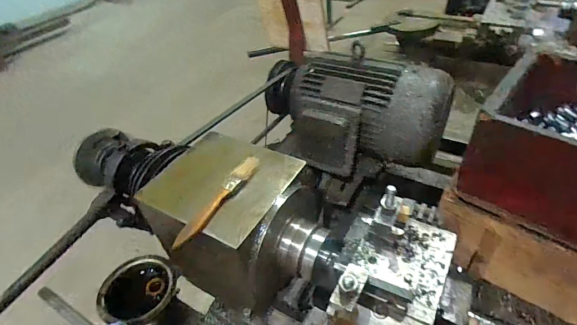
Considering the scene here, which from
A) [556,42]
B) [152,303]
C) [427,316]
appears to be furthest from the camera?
[556,42]

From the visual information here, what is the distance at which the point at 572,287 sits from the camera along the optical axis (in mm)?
486

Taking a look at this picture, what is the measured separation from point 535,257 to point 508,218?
0.07m

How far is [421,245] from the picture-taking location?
451mm

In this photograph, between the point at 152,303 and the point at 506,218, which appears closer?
the point at 506,218

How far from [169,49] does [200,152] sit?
4.815ft

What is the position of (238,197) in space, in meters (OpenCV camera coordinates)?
(-0.061, 0.043, 0.421)

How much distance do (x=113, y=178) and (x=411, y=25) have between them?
3.440 ft

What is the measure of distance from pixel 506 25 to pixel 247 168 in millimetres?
920

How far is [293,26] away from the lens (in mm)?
902

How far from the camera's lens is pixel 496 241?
0.53 meters

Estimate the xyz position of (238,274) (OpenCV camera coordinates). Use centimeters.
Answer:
(-5.9, 13.1, 39.9)

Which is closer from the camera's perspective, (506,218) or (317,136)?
(506,218)

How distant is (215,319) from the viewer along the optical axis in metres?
0.61

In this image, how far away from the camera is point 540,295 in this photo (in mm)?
531

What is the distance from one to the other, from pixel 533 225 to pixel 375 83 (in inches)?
13.18

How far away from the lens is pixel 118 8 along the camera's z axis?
5.134 ft

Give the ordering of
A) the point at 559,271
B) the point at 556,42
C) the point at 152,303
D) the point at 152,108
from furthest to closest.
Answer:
the point at 152,108
the point at 556,42
the point at 152,303
the point at 559,271

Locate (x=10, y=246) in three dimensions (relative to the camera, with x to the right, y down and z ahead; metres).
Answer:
(-0.788, 0.239, 0.980)

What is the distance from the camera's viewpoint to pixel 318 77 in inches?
26.56

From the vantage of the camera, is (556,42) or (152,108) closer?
(556,42)

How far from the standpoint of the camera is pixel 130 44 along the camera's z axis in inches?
64.75

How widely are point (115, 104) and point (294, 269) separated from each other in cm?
148.3
